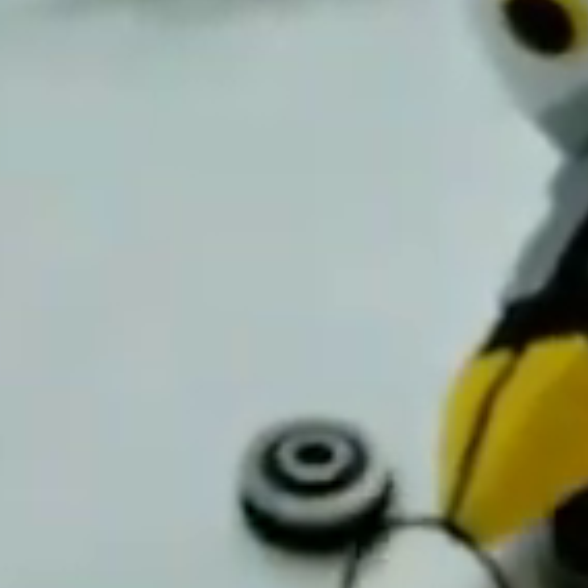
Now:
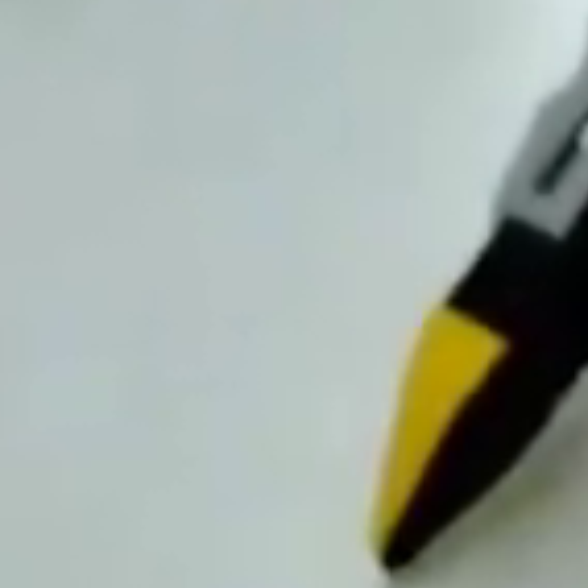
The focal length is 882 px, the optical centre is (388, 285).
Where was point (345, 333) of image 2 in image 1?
[348, 296]
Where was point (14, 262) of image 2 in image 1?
[138, 236]
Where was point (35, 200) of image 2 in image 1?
[155, 199]
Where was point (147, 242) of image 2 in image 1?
[230, 232]
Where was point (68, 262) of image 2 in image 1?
[175, 239]
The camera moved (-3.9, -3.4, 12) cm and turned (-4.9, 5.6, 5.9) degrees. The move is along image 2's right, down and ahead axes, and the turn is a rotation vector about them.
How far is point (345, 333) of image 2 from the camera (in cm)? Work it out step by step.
In image 1: (348, 296)
Lens distortion: small
With the camera's turn undone = (348, 296) rotated by (4.9, -5.6, -5.9) degrees = (258, 229)
Parallax in y = 229 − 333 = -104 px
Pixels from centre = 229 − 285 = -56 px
Depth = (focal length × move down − pixels from centre × move ahead) / parallax = (882 × (-3.4) − (-56) × 12) / (-104) = (-2998.8 − (-672)) / (-104) = -2326.8 / (-104) = 22.4 cm
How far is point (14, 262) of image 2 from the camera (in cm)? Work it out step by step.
In image 1: (138, 236)
Lens distortion: too large to triangulate
Depth by eye ≈ 25.0 cm
